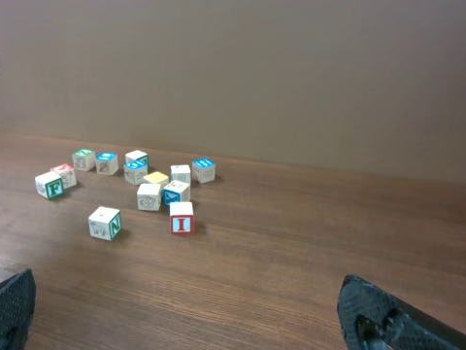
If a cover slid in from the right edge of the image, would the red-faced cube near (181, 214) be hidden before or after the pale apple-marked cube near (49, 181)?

Before

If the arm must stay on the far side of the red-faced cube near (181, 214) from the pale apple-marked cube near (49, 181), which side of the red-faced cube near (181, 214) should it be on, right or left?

Right

